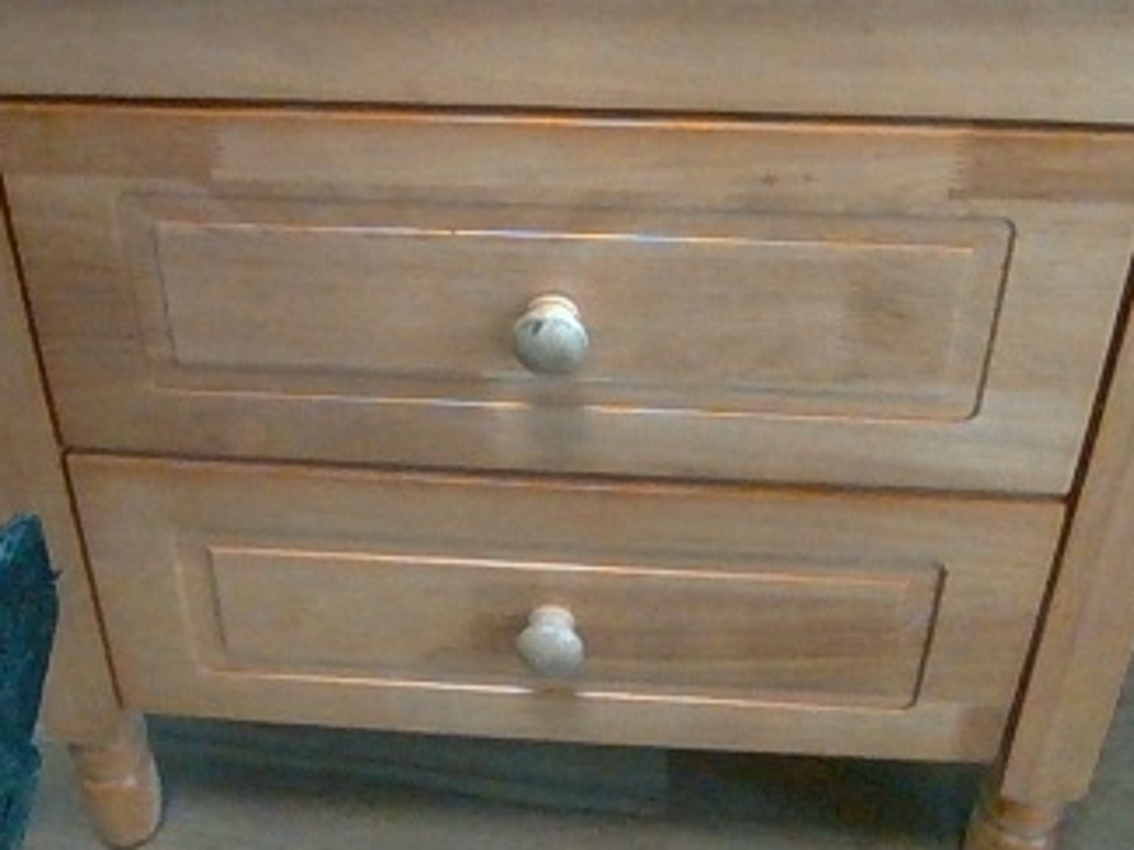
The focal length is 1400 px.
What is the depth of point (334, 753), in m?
0.717
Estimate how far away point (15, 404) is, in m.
0.516
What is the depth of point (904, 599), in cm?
53.8
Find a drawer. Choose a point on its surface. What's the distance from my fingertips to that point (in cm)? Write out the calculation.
Where the fingertips would meet: at (596, 550), depth ≈ 10.0 cm
Drawer: at (810, 306), depth ≈ 46.6 cm
Forward = object depth − fingertip depth = 46.6 − 10.0 = 36.6 cm
Right of the fingertips ≈ 10.0 cm
Down from the fingertips ≈ 0.0 cm
Total distance = √(forward² + right² + down²) = √(36.6² + 10.0² + 0.0²) = 37.9 cm
